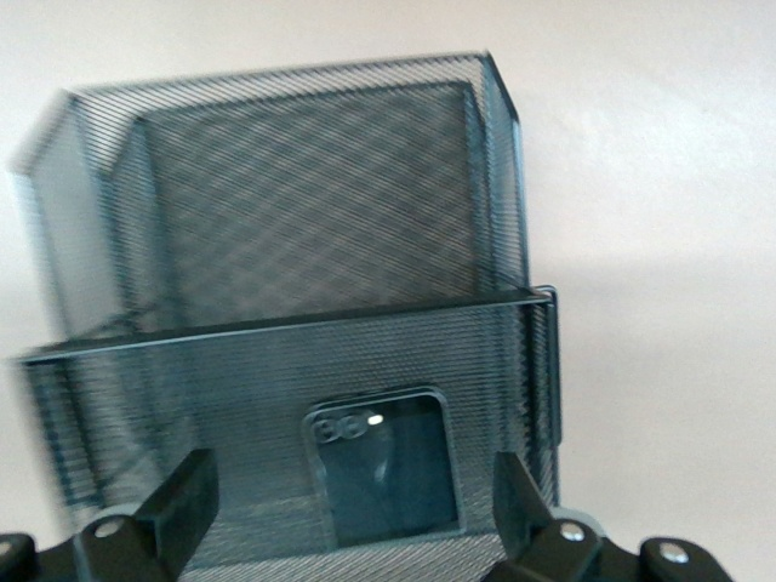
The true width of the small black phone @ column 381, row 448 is 0.076m.
